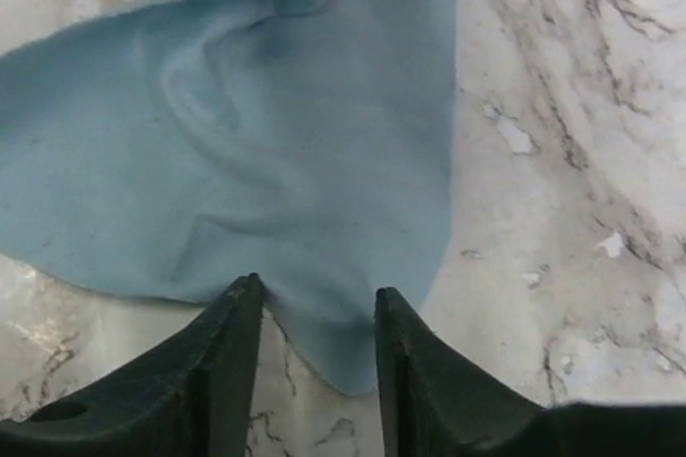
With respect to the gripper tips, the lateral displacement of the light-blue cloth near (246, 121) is 2 cm to the left.
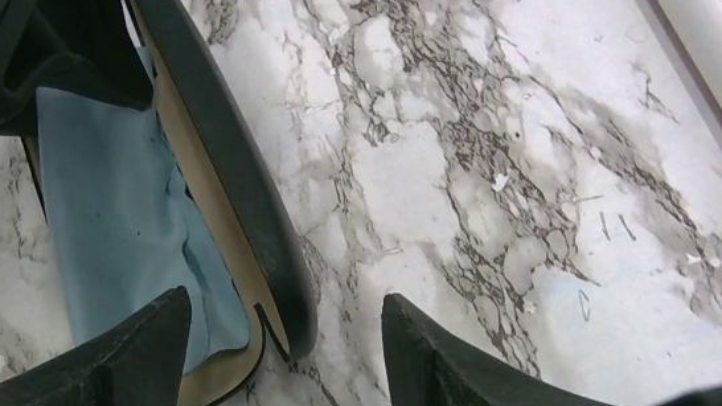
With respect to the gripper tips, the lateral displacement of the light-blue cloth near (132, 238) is 6 cm to the left.
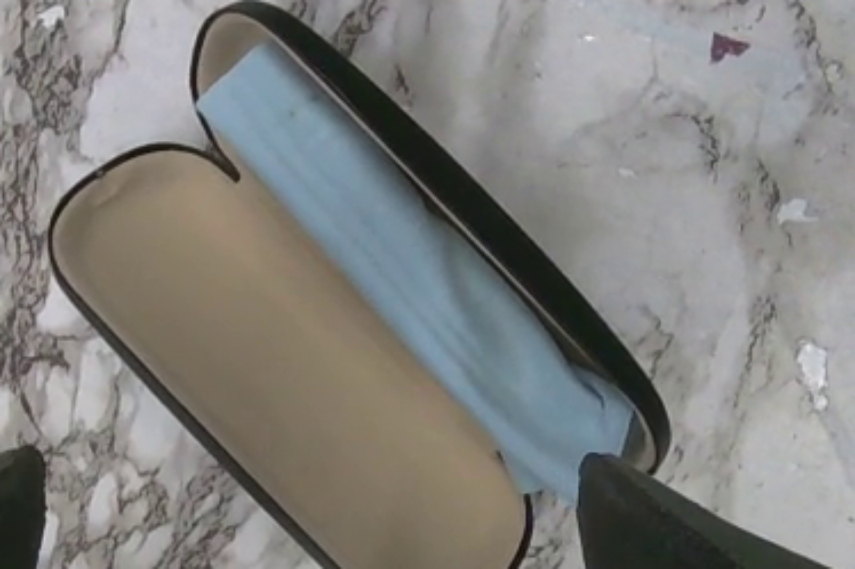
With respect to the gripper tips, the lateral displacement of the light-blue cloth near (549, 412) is 6 cm to the right.
